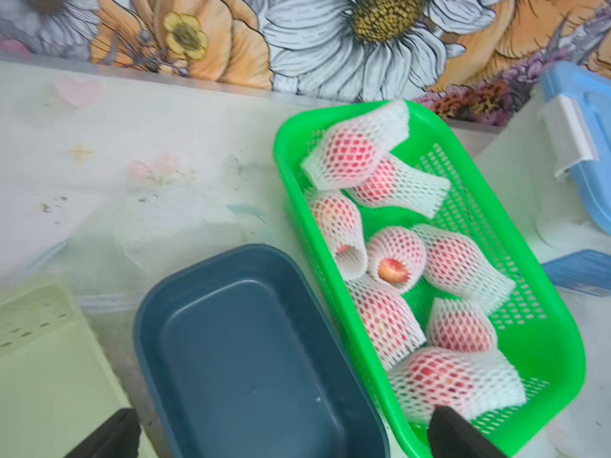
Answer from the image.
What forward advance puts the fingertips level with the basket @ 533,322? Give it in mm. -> 221 mm.
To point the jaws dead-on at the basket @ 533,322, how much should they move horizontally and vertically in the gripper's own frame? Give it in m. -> Right: 0.292 m, down: 0.137 m.
